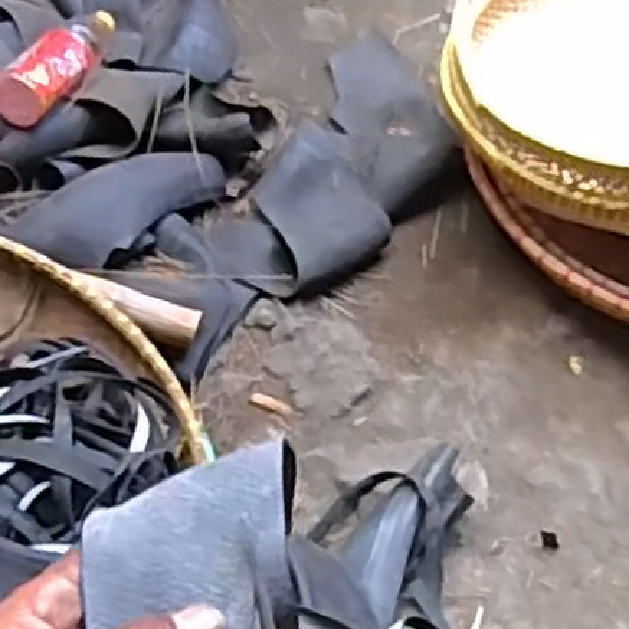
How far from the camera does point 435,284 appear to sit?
3.592 ft

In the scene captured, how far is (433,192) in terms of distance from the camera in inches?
44.39

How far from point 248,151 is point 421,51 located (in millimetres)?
253

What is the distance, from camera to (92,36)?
3.734ft

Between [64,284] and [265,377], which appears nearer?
[64,284]

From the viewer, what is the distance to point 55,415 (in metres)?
0.79

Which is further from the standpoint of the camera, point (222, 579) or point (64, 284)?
point (64, 284)

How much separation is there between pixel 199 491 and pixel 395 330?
2.186ft

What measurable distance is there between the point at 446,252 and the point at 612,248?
161 millimetres

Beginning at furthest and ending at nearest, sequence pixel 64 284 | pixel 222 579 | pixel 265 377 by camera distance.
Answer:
1. pixel 265 377
2. pixel 64 284
3. pixel 222 579

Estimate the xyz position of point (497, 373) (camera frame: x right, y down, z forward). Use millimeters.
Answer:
(172, 56, 1034)

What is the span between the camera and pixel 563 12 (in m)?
1.10

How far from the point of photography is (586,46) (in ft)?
3.54

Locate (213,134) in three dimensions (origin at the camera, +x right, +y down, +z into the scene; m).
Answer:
(-0.104, -0.184, 1.107)

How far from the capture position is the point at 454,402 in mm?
1013

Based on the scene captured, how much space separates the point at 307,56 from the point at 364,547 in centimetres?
58.9

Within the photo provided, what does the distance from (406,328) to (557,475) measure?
7.98 inches

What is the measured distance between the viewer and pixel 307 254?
1042 mm

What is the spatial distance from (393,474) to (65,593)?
0.58 m

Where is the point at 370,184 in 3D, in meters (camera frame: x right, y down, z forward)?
(0.055, -0.130, 1.099)

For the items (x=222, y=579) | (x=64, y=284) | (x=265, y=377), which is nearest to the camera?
(x=222, y=579)

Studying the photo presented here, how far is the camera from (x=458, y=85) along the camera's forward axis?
3.328 feet

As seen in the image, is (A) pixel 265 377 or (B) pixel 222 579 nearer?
(B) pixel 222 579
